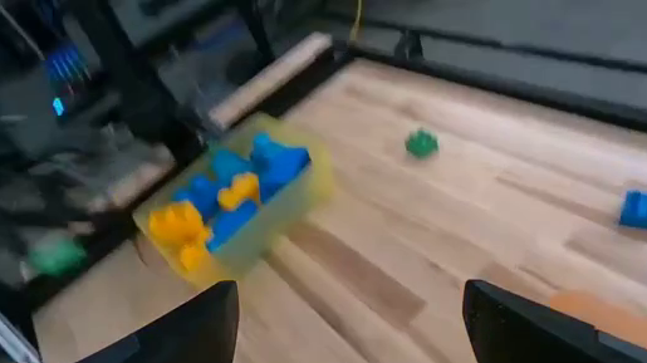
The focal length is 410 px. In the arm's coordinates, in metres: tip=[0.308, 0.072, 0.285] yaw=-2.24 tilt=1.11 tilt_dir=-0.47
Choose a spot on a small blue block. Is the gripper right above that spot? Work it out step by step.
Small blue block: pixel (645, 205)
Going straight down, the gripper lands: below the picture
Offset right in the picture ~ 0.219 m
Offset up in the picture ~ 0.221 m
Picture right, in the arm's axes = (cos(yaw), sin(yaw)) = (cos(-2.24), sin(-2.24)) = (-0.620, -0.784)
Picture up, in the arm's axes = (-sin(yaw), cos(yaw)) = (0.784, -0.620)
Move = offset right * picture right + offset up * picture up = 0.219 * (-0.620, -0.784) + 0.221 * (0.784, -0.620) = (0.037, -0.309) m
Goal = tip + move = (0.308, 0.072) + (0.037, -0.309) = (0.345, -0.237) m
Length of the move = sqrt(0.037**2 + (-0.309)**2) = 0.311 m
Lined up (within 0.02 m)? 0.311 >= 0.02, so no
